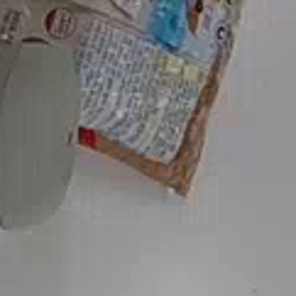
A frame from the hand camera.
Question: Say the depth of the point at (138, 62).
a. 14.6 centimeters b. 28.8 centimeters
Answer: b. 28.8 centimeters

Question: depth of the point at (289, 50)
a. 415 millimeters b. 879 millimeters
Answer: a. 415 millimeters

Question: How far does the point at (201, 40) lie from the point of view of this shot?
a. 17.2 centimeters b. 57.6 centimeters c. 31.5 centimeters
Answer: c. 31.5 centimeters

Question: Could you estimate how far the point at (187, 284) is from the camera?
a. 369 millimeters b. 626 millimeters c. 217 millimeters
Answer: a. 369 millimeters

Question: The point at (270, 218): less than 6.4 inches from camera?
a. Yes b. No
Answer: b. No

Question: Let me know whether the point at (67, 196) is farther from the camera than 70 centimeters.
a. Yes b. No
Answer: b. No

